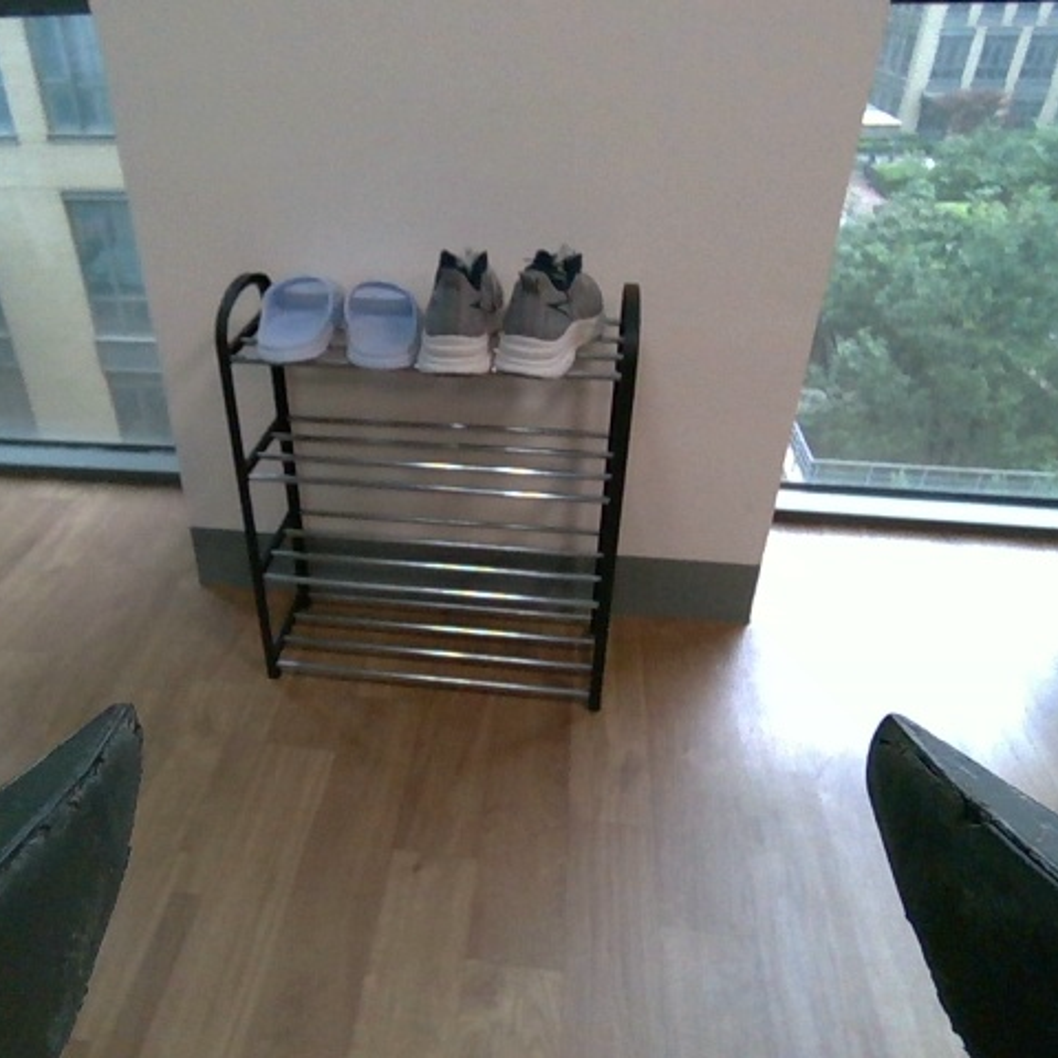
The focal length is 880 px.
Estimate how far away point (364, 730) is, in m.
1.183
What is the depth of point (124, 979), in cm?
90.6
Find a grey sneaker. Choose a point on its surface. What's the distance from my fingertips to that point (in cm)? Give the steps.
Where the fingertips would meet: at (504, 736), depth ≈ 10.0 cm
Grey sneaker: at (558, 307), depth ≈ 99.6 cm
Forward = object depth - fingertip depth = 99.6 - 10.0 = 89.6 cm
Right of the fingertips ≈ 13.2 cm
Down from the fingertips ≈ -28.6 cm
Straight-line distance = √(forward² + right² + down²) = √(89.6² + 13.2² + (-28.6)²) = 95.0 cm
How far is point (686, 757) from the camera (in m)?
1.126
